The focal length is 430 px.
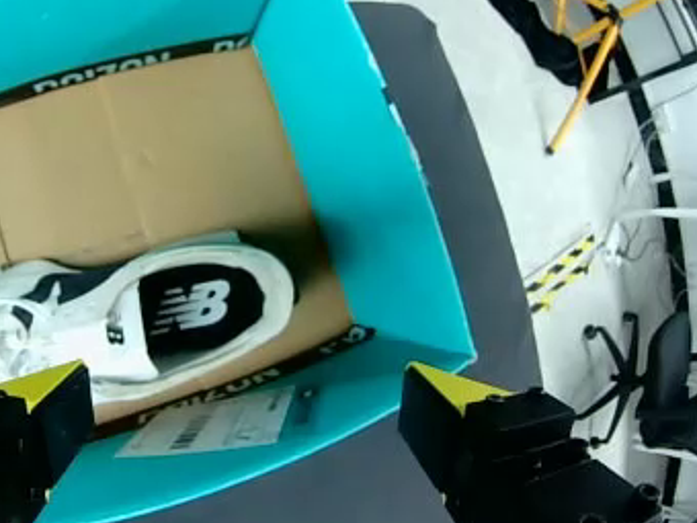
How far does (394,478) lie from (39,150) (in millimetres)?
451

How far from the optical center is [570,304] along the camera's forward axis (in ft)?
5.699

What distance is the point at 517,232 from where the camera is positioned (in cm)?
158.6

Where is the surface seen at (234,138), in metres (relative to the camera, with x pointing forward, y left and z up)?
(0.338, 0.092, 0.101)

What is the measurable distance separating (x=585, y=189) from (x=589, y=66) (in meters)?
0.614

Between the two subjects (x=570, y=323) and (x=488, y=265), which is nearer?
(x=488, y=265)

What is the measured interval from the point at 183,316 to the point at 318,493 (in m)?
0.226

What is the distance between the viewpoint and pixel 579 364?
1.773 m

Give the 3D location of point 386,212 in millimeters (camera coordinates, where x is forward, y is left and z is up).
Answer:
(276, -24, 31)

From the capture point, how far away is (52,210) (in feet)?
0.901

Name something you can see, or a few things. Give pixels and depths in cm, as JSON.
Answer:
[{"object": "boxed shoe", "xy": [124, 308], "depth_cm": 21.0}]

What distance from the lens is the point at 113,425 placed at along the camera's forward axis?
27.8cm

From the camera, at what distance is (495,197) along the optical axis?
47.9 cm

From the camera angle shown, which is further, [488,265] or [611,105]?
[611,105]

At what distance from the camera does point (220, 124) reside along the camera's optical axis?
0.333 meters

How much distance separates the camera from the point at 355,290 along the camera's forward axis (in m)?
0.355

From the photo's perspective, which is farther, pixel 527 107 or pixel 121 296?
pixel 527 107

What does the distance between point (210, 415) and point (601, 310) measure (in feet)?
6.862
